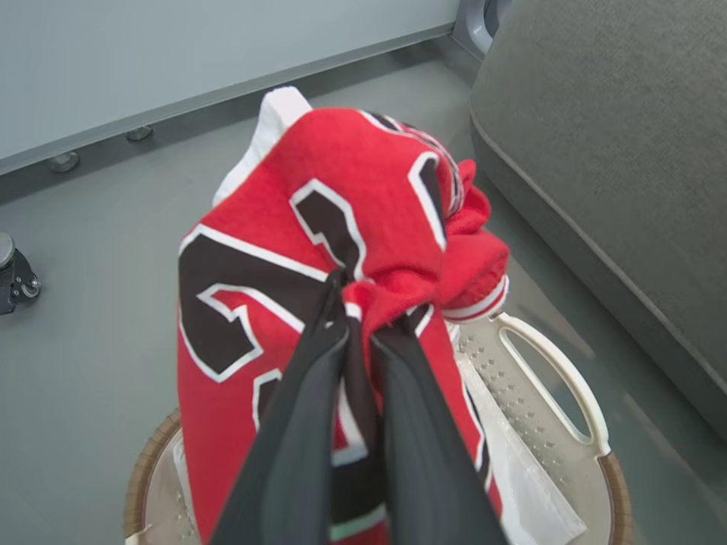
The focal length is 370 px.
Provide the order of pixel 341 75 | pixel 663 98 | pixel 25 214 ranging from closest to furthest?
pixel 663 98
pixel 25 214
pixel 341 75

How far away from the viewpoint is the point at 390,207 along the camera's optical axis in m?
0.079

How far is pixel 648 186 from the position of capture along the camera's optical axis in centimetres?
30.3

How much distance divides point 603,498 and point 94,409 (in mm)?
446

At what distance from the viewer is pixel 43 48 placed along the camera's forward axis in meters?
0.331

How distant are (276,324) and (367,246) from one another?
38 millimetres

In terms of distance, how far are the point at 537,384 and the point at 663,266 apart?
16.3 centimetres

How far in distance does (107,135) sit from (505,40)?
1.561ft

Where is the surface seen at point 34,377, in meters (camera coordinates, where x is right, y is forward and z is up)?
(-0.344, 0.363, -0.111)

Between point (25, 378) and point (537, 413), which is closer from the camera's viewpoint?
point (537, 413)

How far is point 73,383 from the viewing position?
0.366 metres

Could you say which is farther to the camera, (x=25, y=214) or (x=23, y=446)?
(x=25, y=214)

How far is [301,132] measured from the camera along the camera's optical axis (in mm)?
89

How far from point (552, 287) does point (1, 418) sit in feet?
2.083

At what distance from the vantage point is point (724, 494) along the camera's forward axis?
1.271 ft

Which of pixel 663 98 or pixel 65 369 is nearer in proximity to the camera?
pixel 663 98

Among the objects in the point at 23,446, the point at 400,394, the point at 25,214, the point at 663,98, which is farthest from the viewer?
the point at 25,214

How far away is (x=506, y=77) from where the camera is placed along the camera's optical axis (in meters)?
0.376

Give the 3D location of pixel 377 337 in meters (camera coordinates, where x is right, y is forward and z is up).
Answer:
(0.003, 0.074, -0.013)

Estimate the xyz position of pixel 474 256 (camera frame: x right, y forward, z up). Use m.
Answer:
(0.031, 0.104, 0.004)

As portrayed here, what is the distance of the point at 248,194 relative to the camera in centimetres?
10.1

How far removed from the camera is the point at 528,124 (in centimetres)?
37.5

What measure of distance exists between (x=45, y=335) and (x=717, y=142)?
2.073 feet
